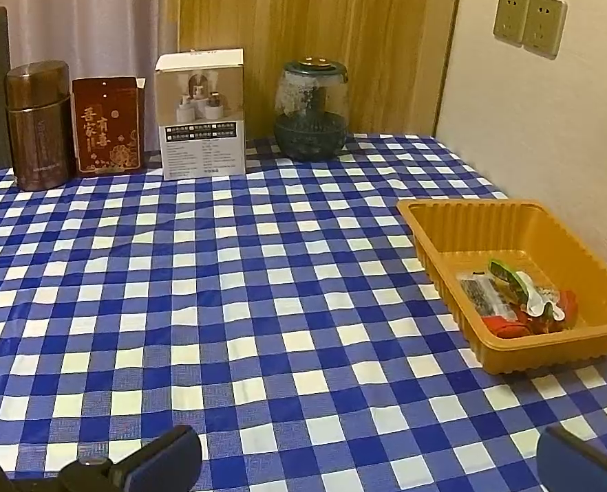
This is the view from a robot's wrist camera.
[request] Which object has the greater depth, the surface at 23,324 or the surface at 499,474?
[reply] the surface at 23,324
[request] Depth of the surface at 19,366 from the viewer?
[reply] 43.6 cm
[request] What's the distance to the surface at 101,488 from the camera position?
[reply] 8.0 cm
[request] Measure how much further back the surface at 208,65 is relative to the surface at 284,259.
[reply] 10.6 cm
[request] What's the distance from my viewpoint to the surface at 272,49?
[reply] 86.0 cm
